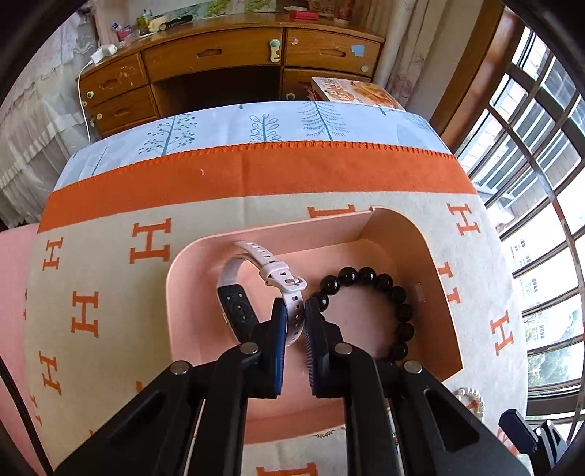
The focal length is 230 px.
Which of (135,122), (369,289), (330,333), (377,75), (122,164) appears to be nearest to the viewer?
(330,333)

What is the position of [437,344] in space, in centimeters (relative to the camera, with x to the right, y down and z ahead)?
(10.9, 7.2, 13.1)

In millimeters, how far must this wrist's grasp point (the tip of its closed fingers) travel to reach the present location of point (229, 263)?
52

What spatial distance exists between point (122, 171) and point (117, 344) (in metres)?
0.207

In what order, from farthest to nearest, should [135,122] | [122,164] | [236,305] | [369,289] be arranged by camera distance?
[135,122], [122,164], [369,289], [236,305]

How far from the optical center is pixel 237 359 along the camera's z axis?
0.072 meters

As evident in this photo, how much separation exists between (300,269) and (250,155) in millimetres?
138

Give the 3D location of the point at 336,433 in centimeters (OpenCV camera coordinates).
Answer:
(3.5, 14.0, 12.5)

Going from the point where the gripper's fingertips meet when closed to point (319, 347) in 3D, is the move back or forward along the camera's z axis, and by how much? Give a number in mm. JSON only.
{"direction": "back", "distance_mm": 51}

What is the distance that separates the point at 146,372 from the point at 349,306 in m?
0.175

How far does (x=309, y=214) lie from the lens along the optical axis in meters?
0.201

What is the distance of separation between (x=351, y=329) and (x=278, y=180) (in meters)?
0.152

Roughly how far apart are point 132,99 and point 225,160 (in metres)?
0.819

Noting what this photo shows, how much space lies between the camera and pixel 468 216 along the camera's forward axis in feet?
0.719

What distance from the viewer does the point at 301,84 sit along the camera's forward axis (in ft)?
2.171

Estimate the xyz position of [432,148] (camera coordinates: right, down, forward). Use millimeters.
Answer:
(218, -153, 270)

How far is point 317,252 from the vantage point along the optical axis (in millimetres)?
184

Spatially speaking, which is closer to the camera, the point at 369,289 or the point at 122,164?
the point at 369,289

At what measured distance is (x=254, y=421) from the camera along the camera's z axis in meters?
0.126

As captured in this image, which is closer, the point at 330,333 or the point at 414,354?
the point at 330,333

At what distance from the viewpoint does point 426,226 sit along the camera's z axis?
8.11 inches

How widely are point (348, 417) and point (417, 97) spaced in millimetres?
948

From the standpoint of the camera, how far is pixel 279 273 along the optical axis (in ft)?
0.410

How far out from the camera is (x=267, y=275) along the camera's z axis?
125mm

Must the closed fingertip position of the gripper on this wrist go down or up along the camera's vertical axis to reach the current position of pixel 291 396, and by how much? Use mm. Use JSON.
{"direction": "down", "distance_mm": 72}

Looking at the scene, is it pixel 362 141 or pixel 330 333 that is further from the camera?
pixel 362 141

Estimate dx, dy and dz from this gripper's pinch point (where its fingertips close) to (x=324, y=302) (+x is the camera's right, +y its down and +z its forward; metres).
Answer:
(0.024, 0.004, 0.024)
